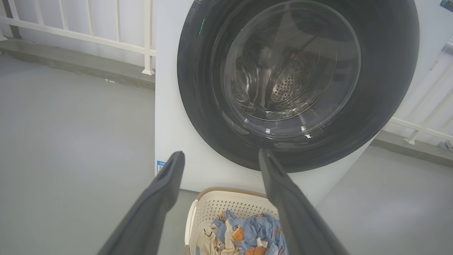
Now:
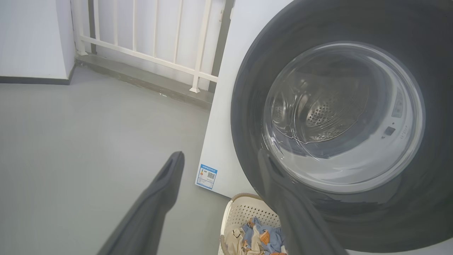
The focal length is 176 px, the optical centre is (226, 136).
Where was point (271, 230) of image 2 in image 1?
[244, 222]
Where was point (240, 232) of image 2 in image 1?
[211, 229]
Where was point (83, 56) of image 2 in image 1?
[3, 43]
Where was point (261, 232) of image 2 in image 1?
[234, 228]
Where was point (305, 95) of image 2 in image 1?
[268, 68]
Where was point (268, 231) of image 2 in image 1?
[241, 226]
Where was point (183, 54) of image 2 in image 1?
[128, 29]
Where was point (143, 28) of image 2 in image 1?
[72, 0]
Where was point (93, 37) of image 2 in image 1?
[10, 16]
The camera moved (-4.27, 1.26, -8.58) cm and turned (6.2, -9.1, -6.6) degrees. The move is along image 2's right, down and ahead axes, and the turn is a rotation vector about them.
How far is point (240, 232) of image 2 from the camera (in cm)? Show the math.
Match in image 1: (211, 229)
Lens distortion: small
Corrected for the turn = (211, 229) rotated by (-6.2, 9.1, 6.6) degrees = (227, 253)
Disparity in y = 253 - 232 = 21 px
Pixels from centre = 253 - 136 = 117 px
Depth = (focal length × move down - pixels from centre × move ahead) / disparity = (176 × 1.26 - 117 × (-8.58)) / 21 = (221.76 - (-1003.86)) / 21 = 1225.62 / 21 = 58.4 cm
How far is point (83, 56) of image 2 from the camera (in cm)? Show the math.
Match in image 1: (3, 43)
Lens distortion: too large to triangulate
Depth by eye ≈ 155.8 cm
